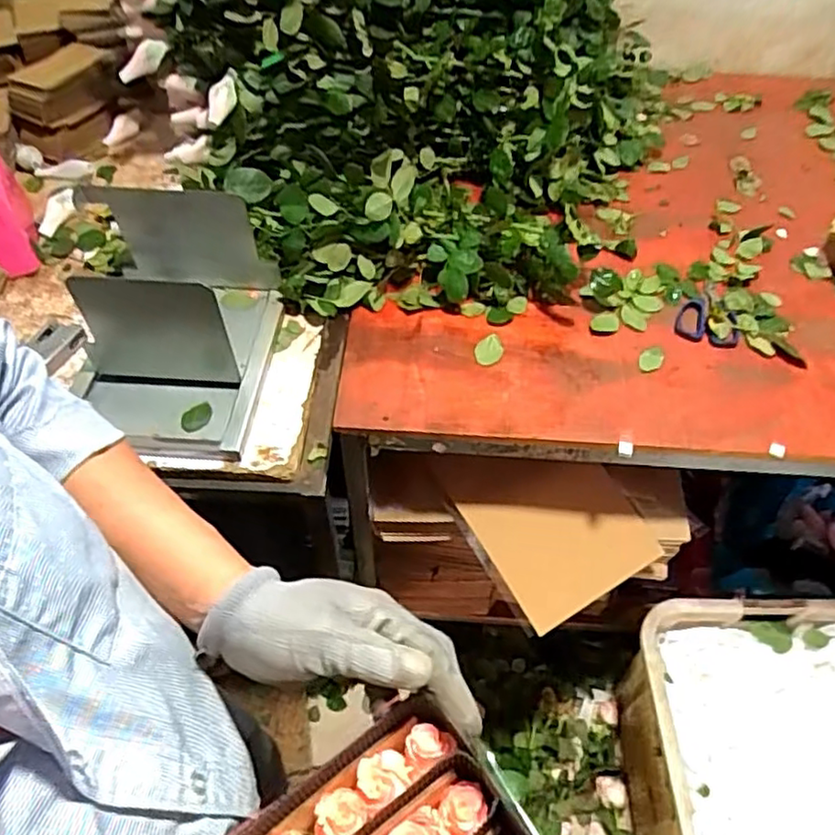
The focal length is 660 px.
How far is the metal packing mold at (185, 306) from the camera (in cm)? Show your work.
Opposite edges: (168, 189), (168, 457)
Actual span ≈ 30.5 cm
Span in the image = 457 − 189 = 268 px
Depth = focal length × actual span ÷ span in the image = 660 × 30.5 ÷ 268 = 75.1 cm
